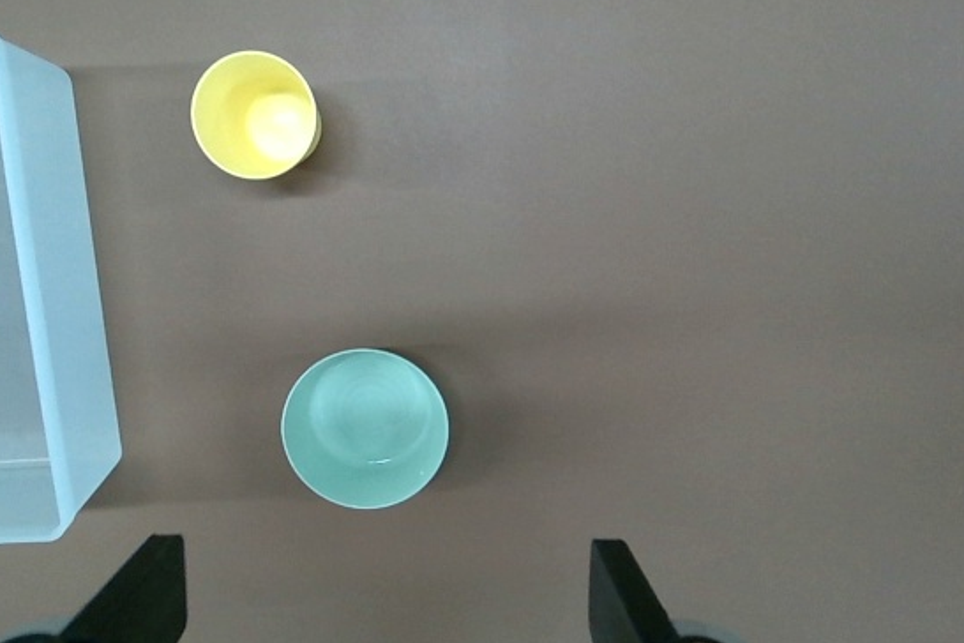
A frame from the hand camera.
**If the two vertical halves of the frame changed places, would the yellow cup be found to the left of the centre line?**
No.

**Would turning the camera left reduce the error in centring the yellow cup?**
Yes.

